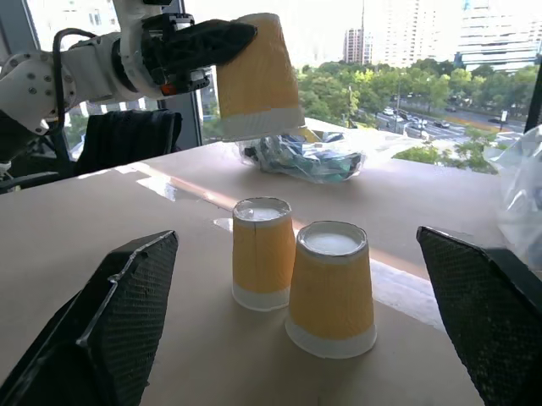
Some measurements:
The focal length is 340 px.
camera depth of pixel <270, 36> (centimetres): 27
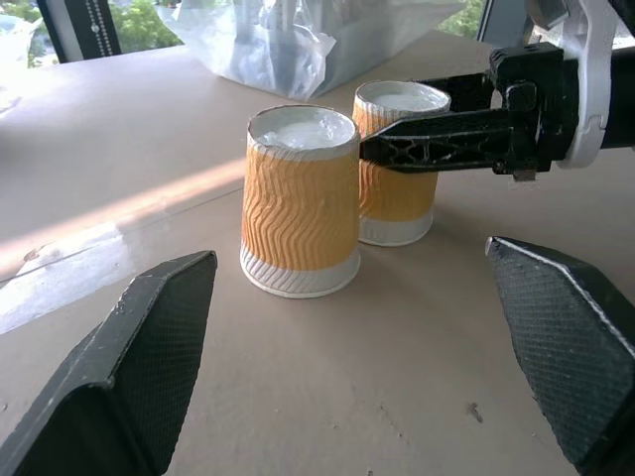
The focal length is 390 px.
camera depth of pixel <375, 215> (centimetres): 24
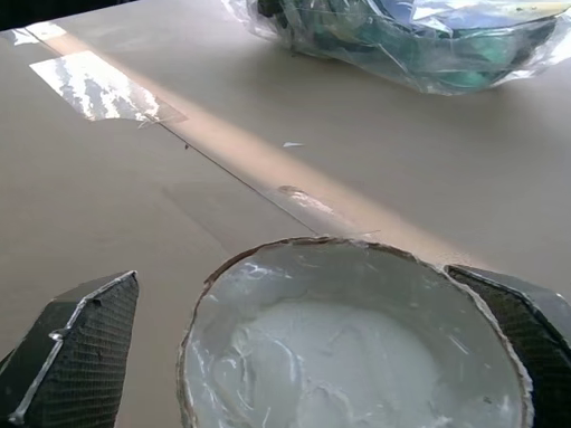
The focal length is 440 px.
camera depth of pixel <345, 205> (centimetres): 23
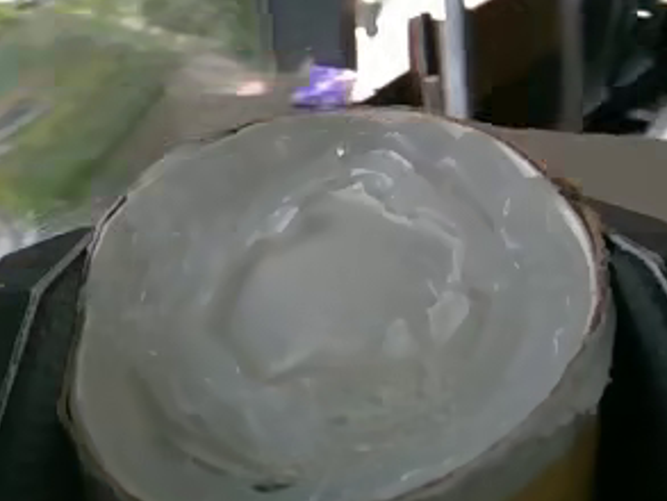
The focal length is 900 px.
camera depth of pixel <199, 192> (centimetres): 9
